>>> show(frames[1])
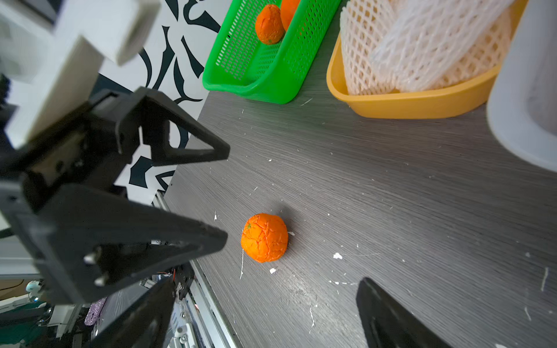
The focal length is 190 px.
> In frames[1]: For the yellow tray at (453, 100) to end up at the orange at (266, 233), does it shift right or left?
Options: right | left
left
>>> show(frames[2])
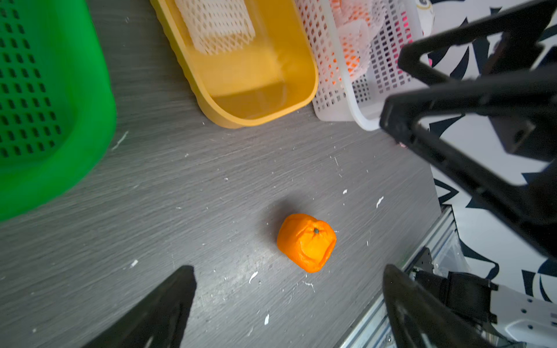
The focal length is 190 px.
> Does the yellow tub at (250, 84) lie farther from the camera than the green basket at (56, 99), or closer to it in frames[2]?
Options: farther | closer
farther
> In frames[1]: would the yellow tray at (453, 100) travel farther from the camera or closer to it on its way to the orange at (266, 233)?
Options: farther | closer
farther
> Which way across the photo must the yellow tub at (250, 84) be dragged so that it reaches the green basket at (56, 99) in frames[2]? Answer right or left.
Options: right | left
left
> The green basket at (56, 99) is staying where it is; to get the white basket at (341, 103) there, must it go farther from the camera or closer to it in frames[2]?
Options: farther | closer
closer
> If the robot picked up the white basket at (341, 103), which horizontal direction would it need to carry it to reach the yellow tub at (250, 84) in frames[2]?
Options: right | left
left
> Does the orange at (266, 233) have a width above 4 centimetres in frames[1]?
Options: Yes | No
Yes
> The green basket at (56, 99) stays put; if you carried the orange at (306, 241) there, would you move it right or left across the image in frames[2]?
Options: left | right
left
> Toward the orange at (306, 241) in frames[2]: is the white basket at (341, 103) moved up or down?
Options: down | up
down
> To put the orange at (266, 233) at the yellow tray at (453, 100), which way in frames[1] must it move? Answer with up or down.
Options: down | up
up
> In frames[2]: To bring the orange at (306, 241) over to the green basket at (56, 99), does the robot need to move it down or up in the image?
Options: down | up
up
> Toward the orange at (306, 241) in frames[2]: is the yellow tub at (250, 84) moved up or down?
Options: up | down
down
